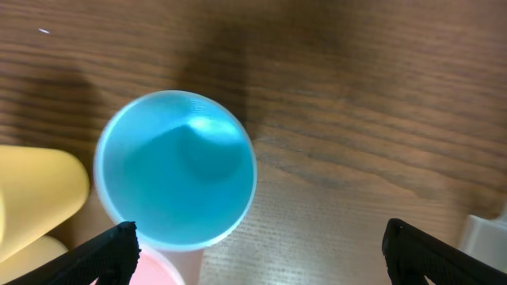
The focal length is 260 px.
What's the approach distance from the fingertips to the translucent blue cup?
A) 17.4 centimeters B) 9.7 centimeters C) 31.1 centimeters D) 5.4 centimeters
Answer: B)
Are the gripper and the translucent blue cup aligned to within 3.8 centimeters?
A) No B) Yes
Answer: A)
